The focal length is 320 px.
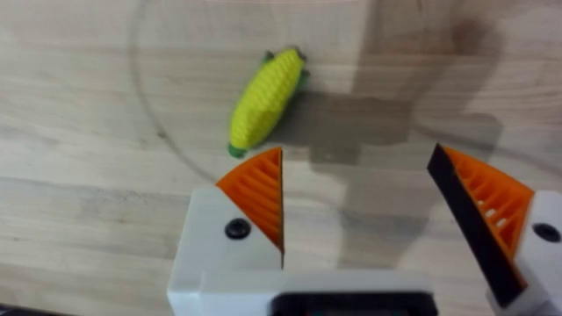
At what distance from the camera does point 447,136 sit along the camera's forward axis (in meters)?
0.239

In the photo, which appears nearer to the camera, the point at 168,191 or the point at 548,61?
the point at 548,61

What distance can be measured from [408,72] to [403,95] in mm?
16

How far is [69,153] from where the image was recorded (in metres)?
0.301

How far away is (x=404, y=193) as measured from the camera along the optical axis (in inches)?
10.18

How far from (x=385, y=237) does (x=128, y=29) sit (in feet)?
0.878

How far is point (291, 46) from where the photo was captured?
23.0 cm

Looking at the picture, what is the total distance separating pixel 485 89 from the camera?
22.3 cm

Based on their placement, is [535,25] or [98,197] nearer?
[535,25]

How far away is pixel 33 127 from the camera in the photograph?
0.293 metres

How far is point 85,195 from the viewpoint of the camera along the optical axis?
1.049 feet

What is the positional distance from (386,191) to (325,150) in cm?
6.1

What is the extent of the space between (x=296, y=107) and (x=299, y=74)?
0.108ft

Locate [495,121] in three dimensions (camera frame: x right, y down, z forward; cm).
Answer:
(15.6, -2.9, 23.0)

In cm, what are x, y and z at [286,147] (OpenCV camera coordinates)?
(0.7, -1.1, 26.0)

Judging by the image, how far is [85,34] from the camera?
25.0cm

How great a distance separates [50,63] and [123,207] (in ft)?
0.467

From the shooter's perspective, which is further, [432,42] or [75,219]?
[75,219]

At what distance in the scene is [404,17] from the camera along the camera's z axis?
0.701ft

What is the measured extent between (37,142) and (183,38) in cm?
18.2

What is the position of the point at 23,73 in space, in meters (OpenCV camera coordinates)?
(-0.217, -0.075, 0.272)
